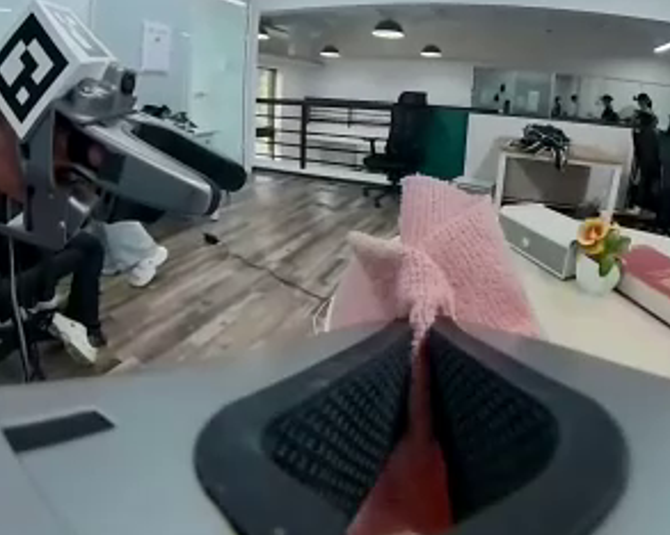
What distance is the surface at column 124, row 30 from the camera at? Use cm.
Roughly 258.3 centimetres.
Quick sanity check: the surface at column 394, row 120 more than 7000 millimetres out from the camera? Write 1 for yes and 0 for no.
0
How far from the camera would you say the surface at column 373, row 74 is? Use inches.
It's 177.8 inches away.
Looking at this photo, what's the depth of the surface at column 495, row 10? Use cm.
Its depth is about 263.1 centimetres.
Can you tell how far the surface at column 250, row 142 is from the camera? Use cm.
Estimated at 441.8 centimetres.
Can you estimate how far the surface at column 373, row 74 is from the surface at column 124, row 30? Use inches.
roughly 130.5 inches
